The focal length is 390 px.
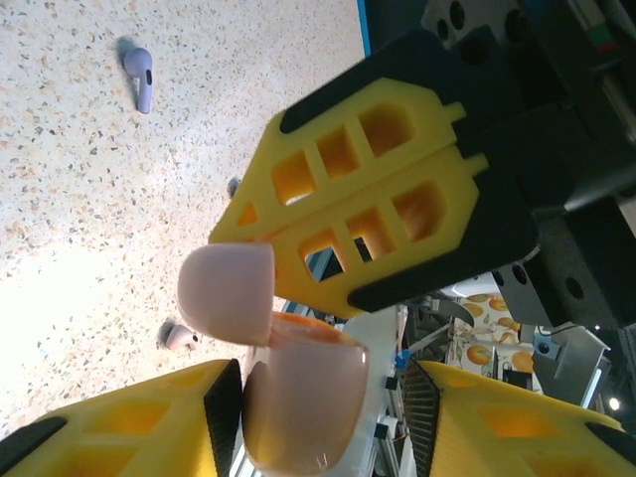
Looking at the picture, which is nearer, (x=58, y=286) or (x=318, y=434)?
(x=318, y=434)

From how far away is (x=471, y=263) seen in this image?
0.074 meters

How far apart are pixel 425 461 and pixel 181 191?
21.7cm

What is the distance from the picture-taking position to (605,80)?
0.075 meters

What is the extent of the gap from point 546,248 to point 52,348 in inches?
8.10

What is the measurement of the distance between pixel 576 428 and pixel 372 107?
0.068 metres

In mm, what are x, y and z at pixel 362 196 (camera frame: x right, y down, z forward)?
(9, -9, 82)

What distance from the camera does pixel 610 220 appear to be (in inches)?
3.56

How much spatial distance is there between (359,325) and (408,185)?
1.920 feet

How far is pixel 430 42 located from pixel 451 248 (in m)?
0.042

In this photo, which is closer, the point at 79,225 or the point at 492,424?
the point at 492,424

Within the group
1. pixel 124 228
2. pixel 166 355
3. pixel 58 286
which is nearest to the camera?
pixel 58 286

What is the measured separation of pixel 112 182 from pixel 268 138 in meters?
0.148

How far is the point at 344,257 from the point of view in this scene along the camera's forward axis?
8.3 centimetres

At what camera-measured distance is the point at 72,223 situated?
183 millimetres

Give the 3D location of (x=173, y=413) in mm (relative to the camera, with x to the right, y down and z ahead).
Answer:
(-24, 30, 65)

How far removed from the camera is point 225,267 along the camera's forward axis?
71 mm

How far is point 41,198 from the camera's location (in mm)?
170

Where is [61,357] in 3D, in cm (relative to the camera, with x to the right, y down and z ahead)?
(-12.3, 5.7, 18.3)

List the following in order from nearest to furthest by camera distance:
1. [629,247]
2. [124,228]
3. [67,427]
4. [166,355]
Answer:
[67,427] → [629,247] → [124,228] → [166,355]

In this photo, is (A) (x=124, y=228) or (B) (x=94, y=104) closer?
(B) (x=94, y=104)

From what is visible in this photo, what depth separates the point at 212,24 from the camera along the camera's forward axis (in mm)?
266

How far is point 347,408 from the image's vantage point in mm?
63
